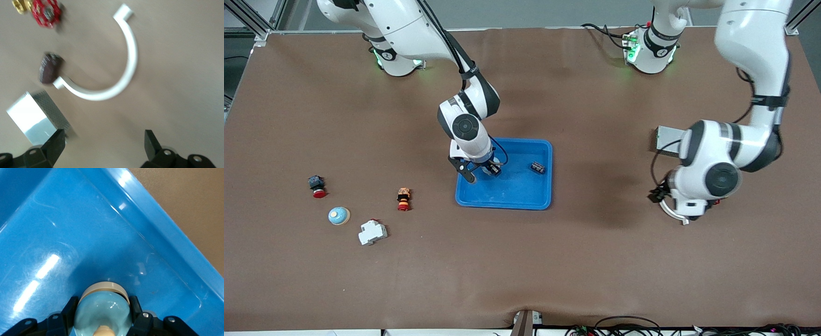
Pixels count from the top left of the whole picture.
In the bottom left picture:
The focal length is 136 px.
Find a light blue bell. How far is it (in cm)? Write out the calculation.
Pixel: (103, 311)
Edges: (76, 308), (130, 308)
Size in pixels = 130 - 76 = 54 px
True size ≈ 5.0 cm
Distance = focal length × true size / size in pixels = 136 × 5.0 / 54 = 12.6 cm
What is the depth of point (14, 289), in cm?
14.7
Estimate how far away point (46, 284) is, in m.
0.147
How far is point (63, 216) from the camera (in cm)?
13.5
